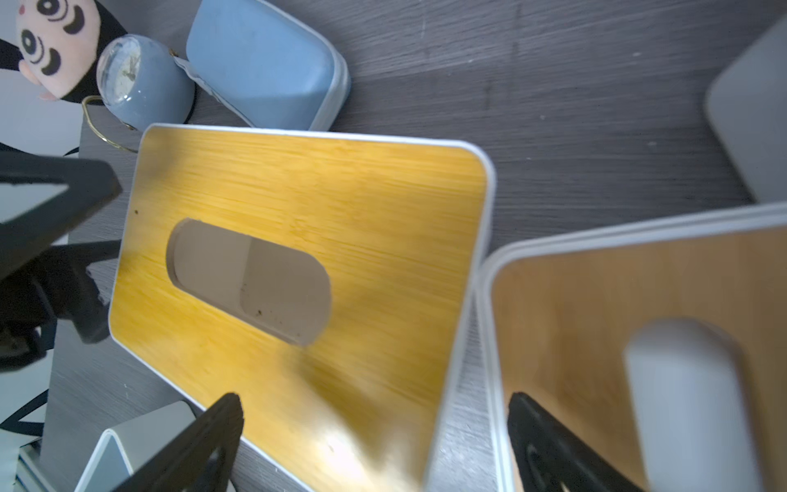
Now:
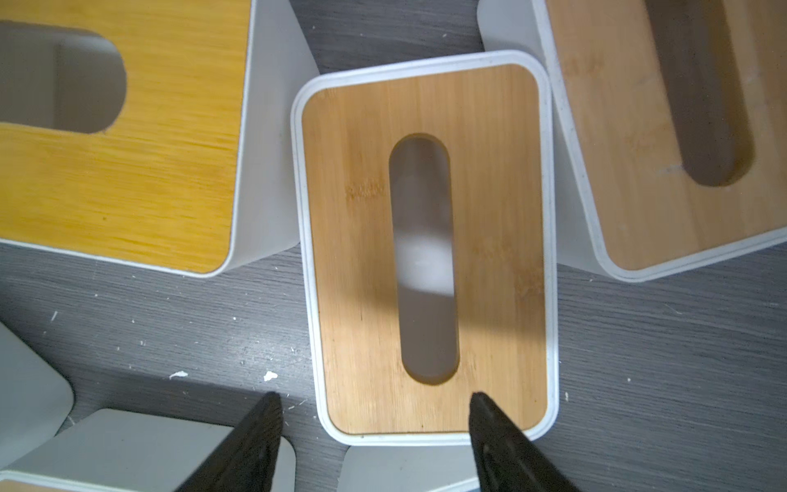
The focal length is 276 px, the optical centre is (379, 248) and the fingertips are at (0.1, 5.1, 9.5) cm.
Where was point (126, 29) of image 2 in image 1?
[340, 258]
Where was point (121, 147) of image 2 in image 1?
[317, 367]
